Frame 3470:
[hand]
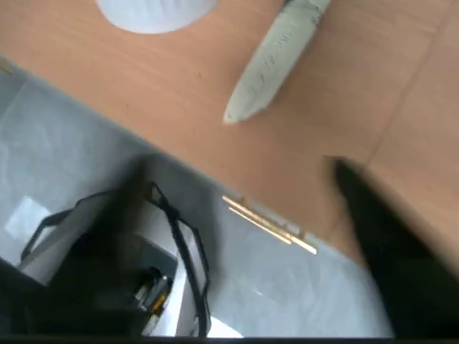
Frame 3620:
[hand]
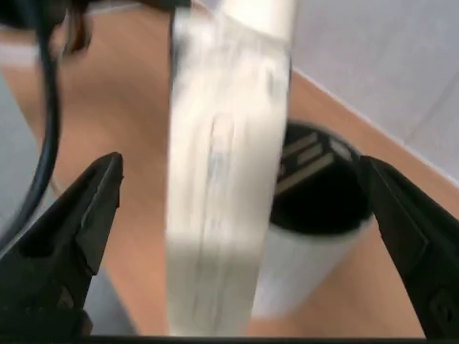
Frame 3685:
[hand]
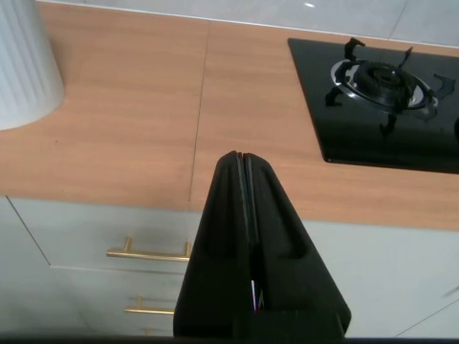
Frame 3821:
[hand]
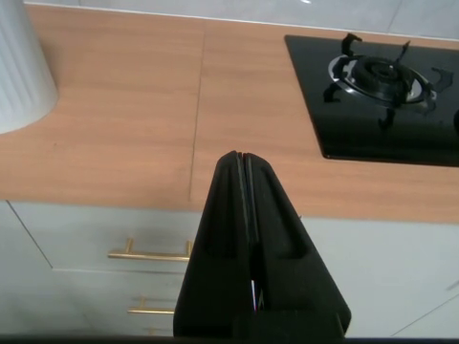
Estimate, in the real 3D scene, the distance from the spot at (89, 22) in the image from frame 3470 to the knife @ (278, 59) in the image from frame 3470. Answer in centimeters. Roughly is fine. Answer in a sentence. The actual distance between the spot at (89, 22) in the image from frame 3470 and the knife @ (278, 59) in the image from frame 3470 is close to 21cm.
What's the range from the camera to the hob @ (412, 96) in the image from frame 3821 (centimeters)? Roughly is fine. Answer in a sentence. Judging by eye, the hob @ (412, 96) in the image from frame 3821 is 56cm from the camera.
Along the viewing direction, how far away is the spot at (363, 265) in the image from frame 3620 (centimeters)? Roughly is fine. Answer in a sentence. The distance between the lens and the spot at (363, 265) in the image from frame 3620 is 46cm.
